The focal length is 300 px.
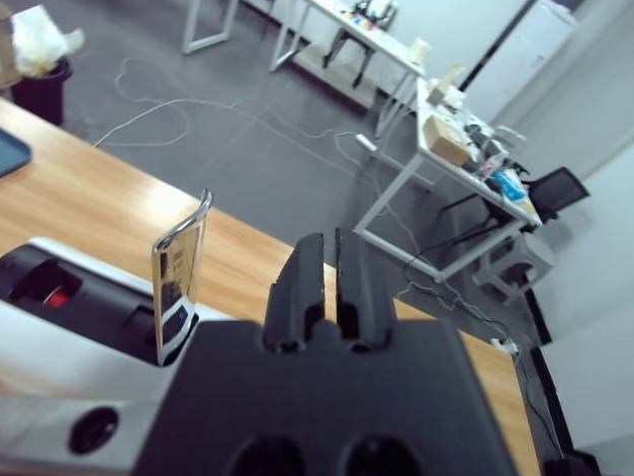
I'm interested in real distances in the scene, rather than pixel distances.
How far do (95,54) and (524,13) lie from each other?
164.87 inches

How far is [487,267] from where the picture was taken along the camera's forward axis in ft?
7.760

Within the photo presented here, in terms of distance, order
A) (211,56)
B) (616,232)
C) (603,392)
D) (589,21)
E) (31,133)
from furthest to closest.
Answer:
(589,21), (211,56), (616,232), (603,392), (31,133)

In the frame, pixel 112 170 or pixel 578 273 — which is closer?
pixel 112 170

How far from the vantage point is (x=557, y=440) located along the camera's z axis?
1.706 m

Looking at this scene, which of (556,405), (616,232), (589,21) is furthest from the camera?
(589,21)

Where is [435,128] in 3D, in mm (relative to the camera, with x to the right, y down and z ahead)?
(617, -572, 1574)

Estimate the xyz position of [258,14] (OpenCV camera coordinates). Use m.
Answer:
(-0.767, -2.926, 4.061)

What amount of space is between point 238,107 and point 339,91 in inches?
65.57

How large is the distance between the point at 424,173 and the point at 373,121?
96.2 cm

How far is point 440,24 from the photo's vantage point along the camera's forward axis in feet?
11.932

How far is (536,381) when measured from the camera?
1974 mm

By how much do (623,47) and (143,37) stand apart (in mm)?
4534

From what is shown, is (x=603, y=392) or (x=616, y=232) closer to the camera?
(x=603, y=392)

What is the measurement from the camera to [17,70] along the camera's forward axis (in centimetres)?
111.3

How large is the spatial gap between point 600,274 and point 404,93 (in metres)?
3.016

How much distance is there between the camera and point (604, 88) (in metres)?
2.891

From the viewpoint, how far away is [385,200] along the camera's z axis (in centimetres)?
179.5

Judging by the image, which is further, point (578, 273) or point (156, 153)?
point (578, 273)

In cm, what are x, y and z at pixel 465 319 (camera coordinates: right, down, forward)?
(102.4, 56.1, 201.9)

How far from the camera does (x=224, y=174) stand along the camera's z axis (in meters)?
1.909

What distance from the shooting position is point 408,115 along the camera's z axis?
3.977m

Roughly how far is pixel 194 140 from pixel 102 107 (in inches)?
20.47
